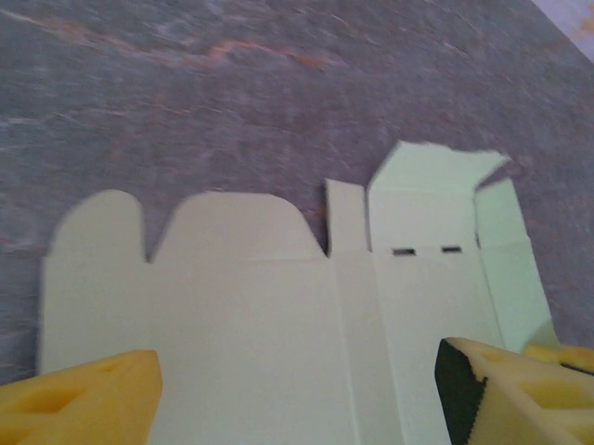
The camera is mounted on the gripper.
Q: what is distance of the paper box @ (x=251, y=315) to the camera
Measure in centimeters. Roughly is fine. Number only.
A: 19
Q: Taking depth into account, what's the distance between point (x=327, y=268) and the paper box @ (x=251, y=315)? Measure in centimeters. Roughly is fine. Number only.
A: 6
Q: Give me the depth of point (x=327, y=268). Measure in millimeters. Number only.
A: 223
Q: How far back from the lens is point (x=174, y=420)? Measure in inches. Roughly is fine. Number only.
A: 7
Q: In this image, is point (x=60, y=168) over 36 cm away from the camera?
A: no
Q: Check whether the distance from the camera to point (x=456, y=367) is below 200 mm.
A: yes
